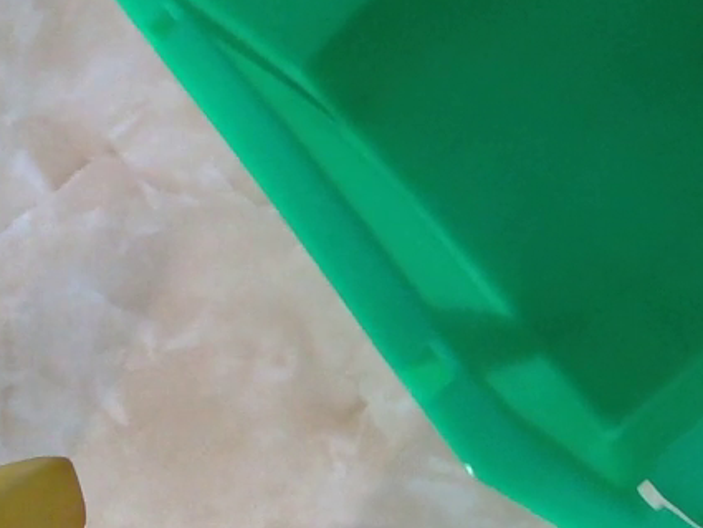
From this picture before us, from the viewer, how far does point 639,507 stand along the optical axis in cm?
11.6

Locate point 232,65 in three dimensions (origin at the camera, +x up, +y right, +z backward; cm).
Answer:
(3.9, -2.3, -12.9)

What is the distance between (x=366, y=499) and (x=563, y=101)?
12.5 cm

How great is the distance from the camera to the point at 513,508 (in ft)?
0.561

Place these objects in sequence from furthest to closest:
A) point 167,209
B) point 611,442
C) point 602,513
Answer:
point 167,209 > point 611,442 > point 602,513

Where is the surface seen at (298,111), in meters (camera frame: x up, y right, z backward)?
(0.035, -0.012, -0.148)

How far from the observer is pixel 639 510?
0.379ft

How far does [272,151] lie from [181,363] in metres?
0.117

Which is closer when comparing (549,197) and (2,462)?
(549,197)

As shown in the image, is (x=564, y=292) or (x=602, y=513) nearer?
(x=602, y=513)

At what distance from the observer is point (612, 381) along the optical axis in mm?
163

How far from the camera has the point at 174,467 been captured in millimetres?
214

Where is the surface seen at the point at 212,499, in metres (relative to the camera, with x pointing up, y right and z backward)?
(-0.073, -0.043, -0.207)

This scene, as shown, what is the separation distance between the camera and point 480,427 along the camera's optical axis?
0.333ft

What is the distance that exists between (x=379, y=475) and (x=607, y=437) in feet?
0.211

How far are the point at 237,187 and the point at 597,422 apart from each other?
0.132m

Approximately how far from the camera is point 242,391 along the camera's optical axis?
208mm

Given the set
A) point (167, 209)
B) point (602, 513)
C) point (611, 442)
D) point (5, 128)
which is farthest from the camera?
point (5, 128)

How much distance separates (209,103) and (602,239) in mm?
105

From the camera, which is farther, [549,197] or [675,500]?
[549,197]

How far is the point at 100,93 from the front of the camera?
9.68 inches

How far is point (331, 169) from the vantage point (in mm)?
126

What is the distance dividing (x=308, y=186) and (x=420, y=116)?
84 mm
